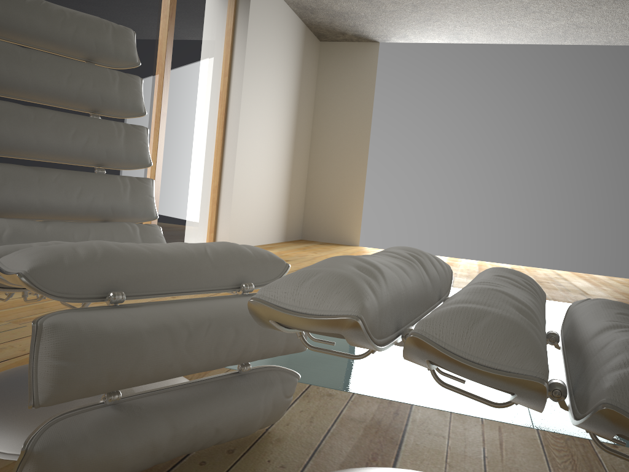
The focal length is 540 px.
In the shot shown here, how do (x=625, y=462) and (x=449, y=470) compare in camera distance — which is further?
(x=625, y=462)

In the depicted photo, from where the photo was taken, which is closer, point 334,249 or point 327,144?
point 334,249

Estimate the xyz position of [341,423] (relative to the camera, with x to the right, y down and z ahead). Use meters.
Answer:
(0.06, 0.47, 1.25)

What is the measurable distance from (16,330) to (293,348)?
3.60ft

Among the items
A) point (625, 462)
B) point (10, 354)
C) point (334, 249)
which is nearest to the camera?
point (625, 462)

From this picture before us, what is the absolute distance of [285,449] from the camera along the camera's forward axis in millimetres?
1090

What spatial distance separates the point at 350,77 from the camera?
21.6ft

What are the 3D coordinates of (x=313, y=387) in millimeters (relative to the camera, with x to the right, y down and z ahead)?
(-2, 452, 1467)

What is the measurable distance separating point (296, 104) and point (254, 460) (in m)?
5.37

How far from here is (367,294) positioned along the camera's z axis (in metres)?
0.55

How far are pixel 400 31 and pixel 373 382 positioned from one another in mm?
5181

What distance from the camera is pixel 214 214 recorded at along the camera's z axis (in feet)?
15.6

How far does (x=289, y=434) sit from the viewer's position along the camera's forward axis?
1.16 meters

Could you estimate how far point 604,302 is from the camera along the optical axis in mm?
788

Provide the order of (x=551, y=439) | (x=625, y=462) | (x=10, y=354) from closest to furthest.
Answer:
1. (x=625, y=462)
2. (x=551, y=439)
3. (x=10, y=354)

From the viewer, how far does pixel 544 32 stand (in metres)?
5.59

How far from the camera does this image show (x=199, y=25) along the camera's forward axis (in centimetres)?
421

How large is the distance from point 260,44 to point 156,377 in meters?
4.53

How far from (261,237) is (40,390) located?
4.77m

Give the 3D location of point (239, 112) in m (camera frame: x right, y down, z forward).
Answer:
(-0.65, -0.93, 4.72)

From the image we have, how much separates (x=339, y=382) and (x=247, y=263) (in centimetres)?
59

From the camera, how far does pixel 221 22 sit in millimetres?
4541

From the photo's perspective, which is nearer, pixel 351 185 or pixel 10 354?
pixel 10 354
